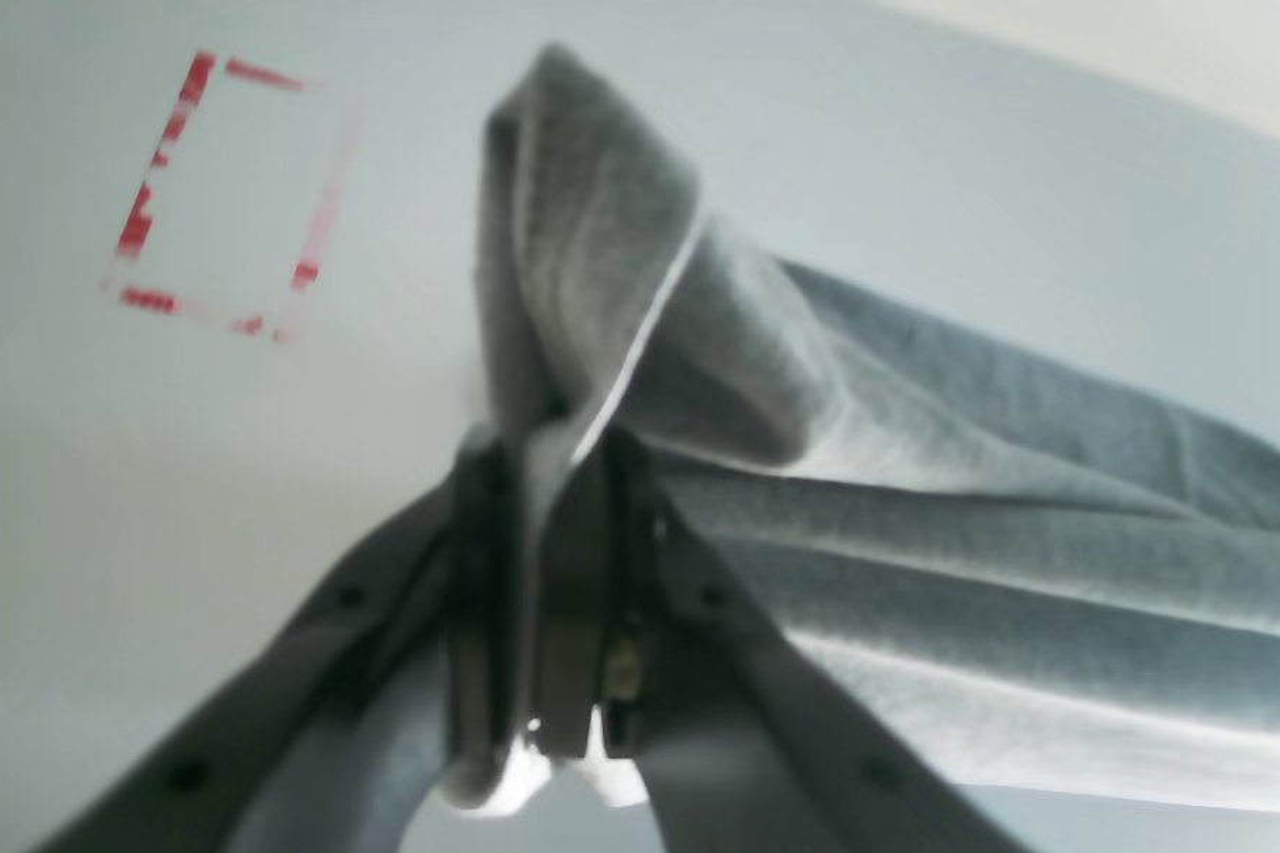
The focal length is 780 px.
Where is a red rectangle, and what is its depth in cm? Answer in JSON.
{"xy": [222, 190], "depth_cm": 35.9}
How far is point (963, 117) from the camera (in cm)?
46.8
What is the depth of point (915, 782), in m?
0.06
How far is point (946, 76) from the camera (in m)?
0.48
